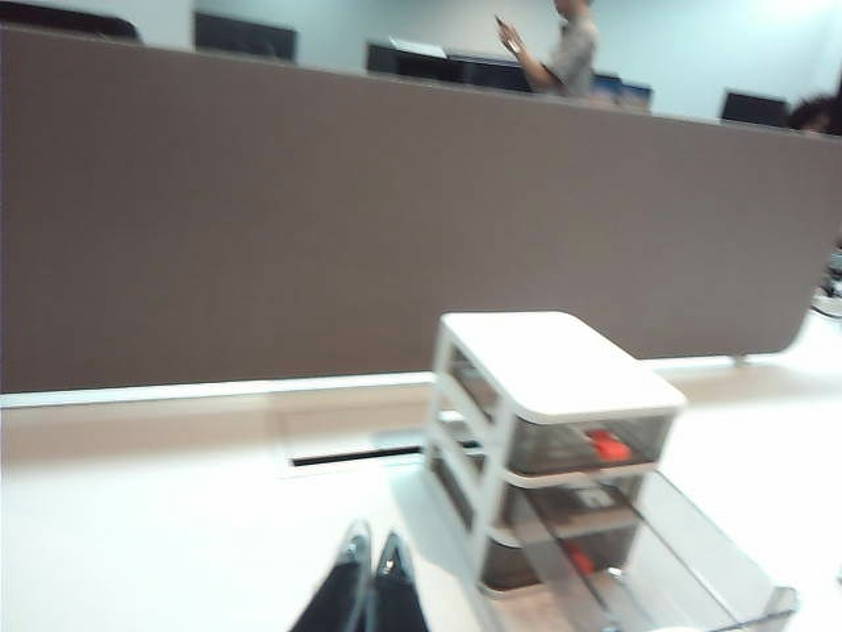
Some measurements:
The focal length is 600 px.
### Along the gripper's forward direction, how far do the fingertips have left to the drawer at (x=683, y=560) (meters)?
0.220

### Relative to the hand, does the drawer at (x=683, y=560) fall on the left or right?
right

### Homework: in the wrist camera image, how far above or below the gripper axis is the drawer at (x=683, y=560) (meters)?
down 0.270

